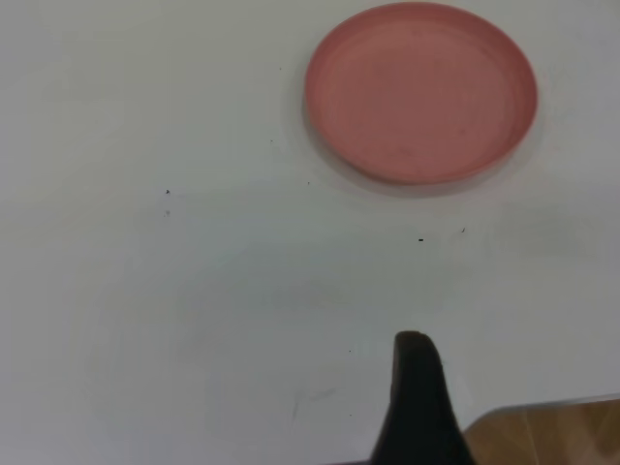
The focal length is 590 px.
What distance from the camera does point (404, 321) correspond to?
44.5 centimetres

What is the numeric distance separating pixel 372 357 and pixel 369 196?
0.448 feet

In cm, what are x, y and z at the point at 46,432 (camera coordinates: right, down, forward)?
(-18.7, 13.4, 41.5)

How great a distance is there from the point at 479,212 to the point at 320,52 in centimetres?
20.9

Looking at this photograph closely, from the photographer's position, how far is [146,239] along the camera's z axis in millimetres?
480

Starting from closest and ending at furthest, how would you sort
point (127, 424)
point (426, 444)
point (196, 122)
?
point (426, 444), point (127, 424), point (196, 122)

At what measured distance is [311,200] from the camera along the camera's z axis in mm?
493

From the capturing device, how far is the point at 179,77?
55.2 centimetres

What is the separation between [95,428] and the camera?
0.416m

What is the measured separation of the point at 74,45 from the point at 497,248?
433mm

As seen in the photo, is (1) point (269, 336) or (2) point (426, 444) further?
(1) point (269, 336)

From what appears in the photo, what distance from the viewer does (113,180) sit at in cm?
50.5

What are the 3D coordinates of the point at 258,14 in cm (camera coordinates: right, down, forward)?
(-5.7, -22.1, 58.4)

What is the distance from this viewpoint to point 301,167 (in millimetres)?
507

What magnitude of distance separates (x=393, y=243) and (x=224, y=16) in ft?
0.952

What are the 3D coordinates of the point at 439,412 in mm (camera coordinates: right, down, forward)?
(20, 28, 97)

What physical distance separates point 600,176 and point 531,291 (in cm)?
12.3

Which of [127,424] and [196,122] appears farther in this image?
[196,122]

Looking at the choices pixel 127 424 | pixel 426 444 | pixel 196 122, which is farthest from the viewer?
pixel 196 122

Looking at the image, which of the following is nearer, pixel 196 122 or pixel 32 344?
pixel 32 344

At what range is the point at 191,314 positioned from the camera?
1.480 feet

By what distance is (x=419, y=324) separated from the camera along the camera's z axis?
0.444 meters

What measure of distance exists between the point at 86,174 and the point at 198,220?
0.354 ft
